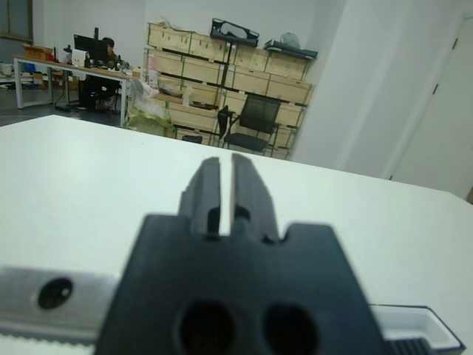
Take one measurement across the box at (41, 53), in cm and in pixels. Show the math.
Actual span ≈ 35.0 cm
Edge pixels: (25, 51), (52, 55)
Span in the image = sqrt((52 - 25)^2 + (55 - 51)^2) = 27 px
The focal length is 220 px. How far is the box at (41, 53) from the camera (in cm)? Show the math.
Distance from the camera = focal length * actual span / span in the image = 220 * 35.0 / 27 = 285.2 cm
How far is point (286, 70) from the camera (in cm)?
284.4
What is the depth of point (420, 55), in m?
2.059
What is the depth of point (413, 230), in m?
0.437
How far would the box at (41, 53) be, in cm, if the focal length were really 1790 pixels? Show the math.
Distance from the camera = focal length * actual span / span in the image = 1790 * 35.0 / 27 = 2320.4 cm
